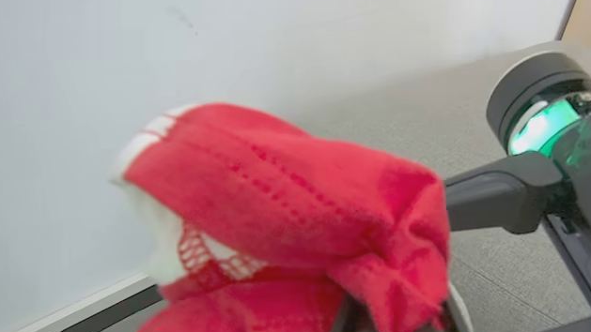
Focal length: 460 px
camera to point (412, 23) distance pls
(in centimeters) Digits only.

94.1

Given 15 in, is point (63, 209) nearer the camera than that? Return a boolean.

False

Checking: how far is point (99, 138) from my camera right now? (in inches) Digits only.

24.0

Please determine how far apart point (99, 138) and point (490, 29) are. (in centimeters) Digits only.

98.5

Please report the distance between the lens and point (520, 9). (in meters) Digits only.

1.243

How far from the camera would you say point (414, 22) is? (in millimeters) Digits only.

942

